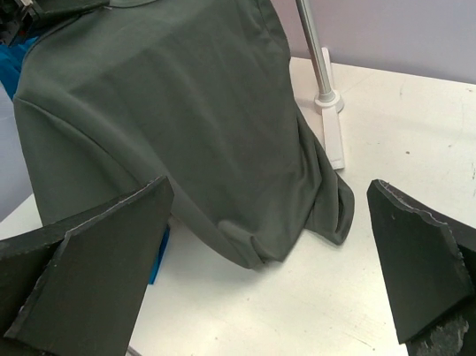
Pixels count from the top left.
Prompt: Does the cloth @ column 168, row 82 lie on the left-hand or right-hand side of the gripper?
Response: Left.

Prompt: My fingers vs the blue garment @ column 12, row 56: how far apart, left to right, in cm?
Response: Left 29cm.

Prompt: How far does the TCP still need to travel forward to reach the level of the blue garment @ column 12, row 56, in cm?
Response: 23cm.

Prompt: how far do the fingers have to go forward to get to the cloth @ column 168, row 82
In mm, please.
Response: 198mm.

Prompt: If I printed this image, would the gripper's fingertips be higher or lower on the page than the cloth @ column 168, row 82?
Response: Lower.

